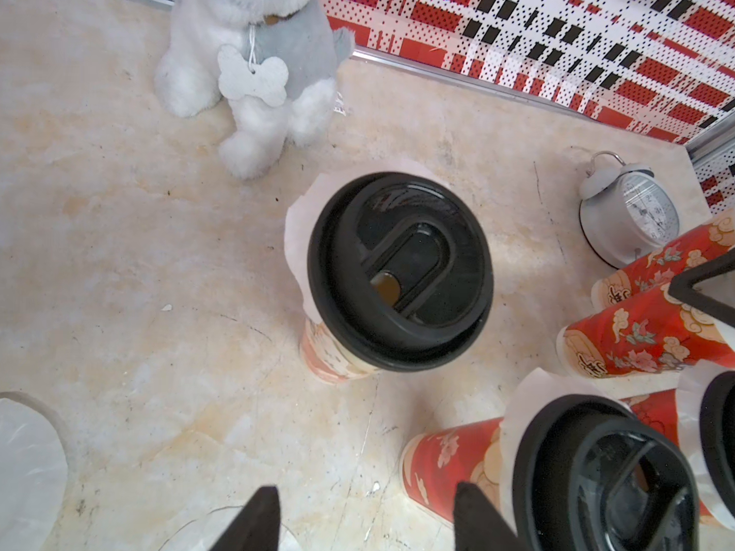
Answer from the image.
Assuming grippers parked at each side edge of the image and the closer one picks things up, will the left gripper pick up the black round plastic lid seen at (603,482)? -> No.
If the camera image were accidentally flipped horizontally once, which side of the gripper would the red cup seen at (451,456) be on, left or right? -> Left.
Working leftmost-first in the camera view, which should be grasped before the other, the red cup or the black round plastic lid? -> The red cup.
